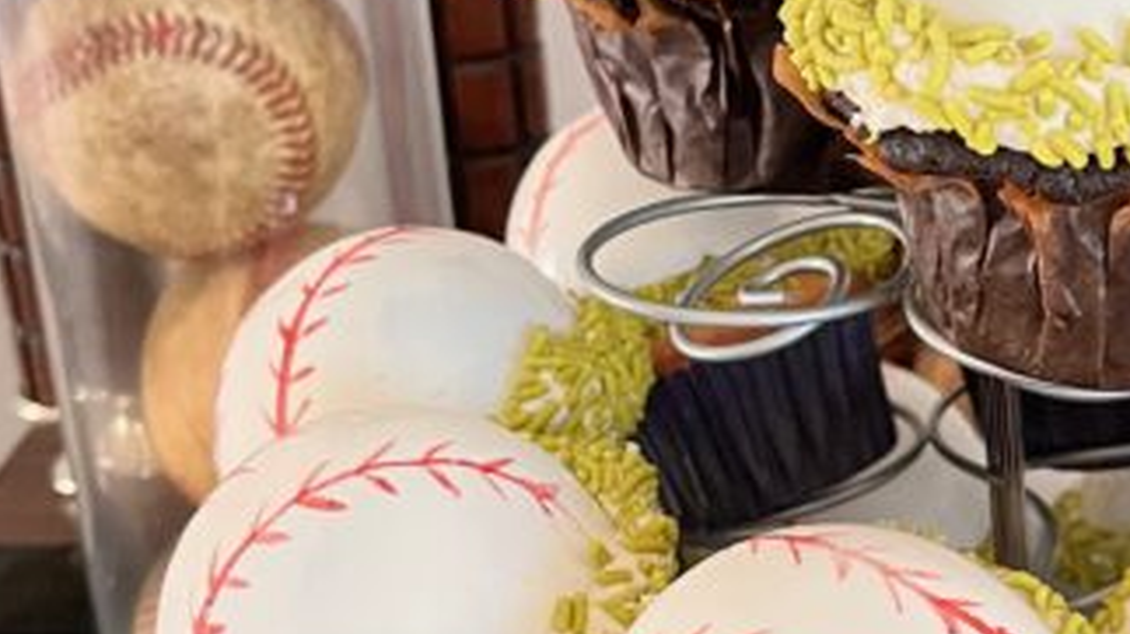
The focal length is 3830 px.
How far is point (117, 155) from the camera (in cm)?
73.3
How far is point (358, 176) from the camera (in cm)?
77.0
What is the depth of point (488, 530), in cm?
51.5
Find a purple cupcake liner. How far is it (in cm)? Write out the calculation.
Pixel: (767, 425)
Endpoints: (655, 478), (883, 373)
Size in the image = sqrt((883 - 655)**2 + (478 - 373)**2) = 251 px
Actual size ~ 3.9 cm
Distance = focal length * actual size / size in the image = 3830 * 3.9 / 251 = 59.5 cm
